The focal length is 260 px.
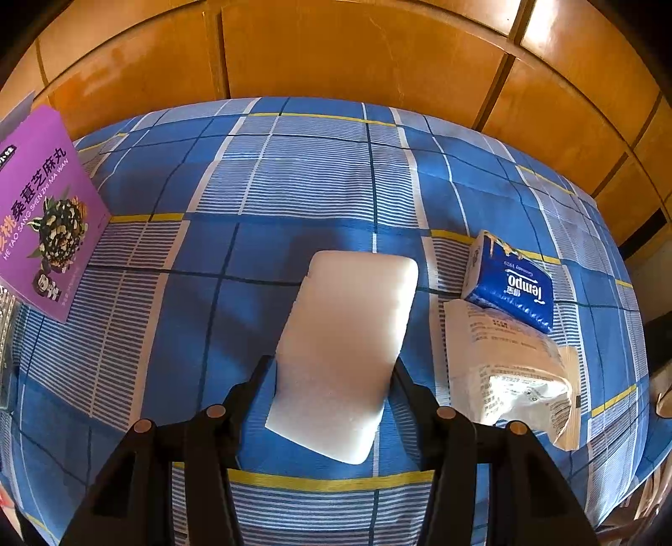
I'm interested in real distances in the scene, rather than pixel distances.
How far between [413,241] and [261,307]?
0.366 ft

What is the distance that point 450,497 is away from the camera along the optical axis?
0.133ft

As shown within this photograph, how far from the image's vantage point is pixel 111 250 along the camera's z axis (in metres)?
0.147

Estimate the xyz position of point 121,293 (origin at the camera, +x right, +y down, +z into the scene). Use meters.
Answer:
(-0.144, 0.000, 0.135)

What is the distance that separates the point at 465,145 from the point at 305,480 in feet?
1.176

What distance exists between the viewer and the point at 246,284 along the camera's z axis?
14.8cm

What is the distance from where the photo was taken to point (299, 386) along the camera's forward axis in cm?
10.8

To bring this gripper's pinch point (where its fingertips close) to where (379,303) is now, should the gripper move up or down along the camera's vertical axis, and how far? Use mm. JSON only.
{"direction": "up", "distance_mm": 32}

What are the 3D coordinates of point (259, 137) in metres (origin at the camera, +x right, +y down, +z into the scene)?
(-0.069, -0.152, 0.212)

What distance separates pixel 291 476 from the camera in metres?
0.104

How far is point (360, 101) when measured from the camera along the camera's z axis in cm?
28.8

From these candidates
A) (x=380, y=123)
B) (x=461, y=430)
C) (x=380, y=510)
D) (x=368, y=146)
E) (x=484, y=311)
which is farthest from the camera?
(x=380, y=123)

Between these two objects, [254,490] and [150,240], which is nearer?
[254,490]

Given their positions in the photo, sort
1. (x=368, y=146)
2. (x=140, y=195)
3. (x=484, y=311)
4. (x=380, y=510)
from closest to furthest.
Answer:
(x=380, y=510) → (x=484, y=311) → (x=140, y=195) → (x=368, y=146)

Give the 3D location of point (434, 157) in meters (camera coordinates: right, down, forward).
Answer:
(0.106, -0.139, 0.222)

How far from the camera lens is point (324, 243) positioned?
0.542 ft

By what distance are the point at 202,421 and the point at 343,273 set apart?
8.9 centimetres

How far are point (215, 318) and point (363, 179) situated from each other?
0.501 feet

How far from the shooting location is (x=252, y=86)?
264 mm

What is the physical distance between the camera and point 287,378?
0.364 ft

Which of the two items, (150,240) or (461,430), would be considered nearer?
(461,430)

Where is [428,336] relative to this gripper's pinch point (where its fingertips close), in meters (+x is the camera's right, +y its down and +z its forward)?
(0.058, -0.011, 0.016)

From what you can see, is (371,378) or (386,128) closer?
(371,378)

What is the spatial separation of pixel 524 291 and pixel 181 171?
28.9 centimetres

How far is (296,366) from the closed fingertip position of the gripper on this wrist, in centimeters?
2.5

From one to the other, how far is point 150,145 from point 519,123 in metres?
0.524

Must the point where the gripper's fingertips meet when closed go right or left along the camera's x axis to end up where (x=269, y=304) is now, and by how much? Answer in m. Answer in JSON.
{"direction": "left", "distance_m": 0.036}
